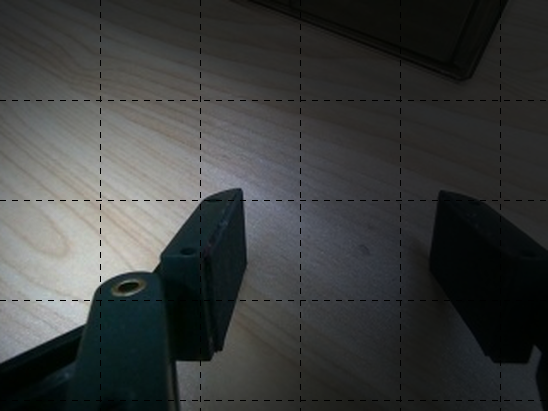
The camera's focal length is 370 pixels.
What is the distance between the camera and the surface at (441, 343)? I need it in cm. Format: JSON {"value_cm": 9.3}
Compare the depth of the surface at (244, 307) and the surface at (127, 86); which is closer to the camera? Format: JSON {"value": "surface at (244, 307)"}
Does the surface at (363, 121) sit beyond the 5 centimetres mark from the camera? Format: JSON {"value": true}
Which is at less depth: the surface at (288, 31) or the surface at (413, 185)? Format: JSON {"value": "surface at (413, 185)"}
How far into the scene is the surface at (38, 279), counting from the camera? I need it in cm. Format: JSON {"value_cm": 11.2}
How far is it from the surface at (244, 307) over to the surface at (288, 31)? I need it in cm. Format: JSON {"value_cm": 11.7}
